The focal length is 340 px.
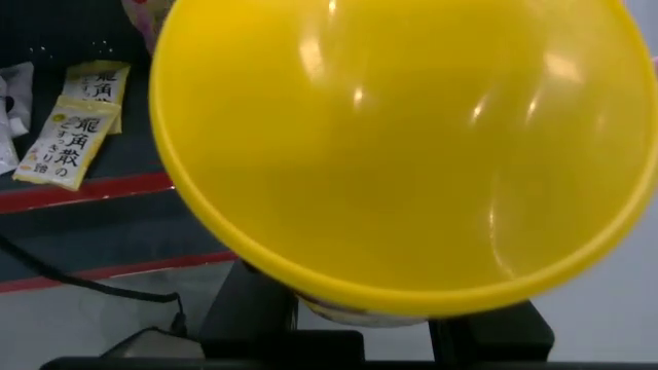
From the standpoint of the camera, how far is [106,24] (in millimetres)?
663

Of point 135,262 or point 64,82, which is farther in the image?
point 135,262

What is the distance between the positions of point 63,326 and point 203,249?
0.458 metres

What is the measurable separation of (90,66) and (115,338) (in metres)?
0.747

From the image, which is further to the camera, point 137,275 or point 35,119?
point 137,275

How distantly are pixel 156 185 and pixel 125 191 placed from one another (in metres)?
0.058

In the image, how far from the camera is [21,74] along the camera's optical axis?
698mm

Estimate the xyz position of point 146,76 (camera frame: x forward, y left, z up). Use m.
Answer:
(0.725, 0.390, 0.236)

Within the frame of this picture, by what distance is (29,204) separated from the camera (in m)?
0.623

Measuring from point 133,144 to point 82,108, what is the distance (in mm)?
129

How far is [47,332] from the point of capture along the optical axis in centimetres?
96.5

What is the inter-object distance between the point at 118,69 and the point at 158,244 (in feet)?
1.629

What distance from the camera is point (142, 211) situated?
101.4 centimetres

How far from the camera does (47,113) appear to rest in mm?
686

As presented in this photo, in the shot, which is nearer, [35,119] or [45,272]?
[35,119]

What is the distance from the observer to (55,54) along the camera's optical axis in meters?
0.706

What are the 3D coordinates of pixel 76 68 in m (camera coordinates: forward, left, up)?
(0.721, 0.538, 0.253)

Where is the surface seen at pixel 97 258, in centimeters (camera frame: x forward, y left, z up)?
(96.4, 65.9, -20.8)

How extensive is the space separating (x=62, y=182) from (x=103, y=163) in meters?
0.071

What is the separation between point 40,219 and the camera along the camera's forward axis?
99.9 centimetres

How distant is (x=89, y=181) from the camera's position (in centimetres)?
62.5
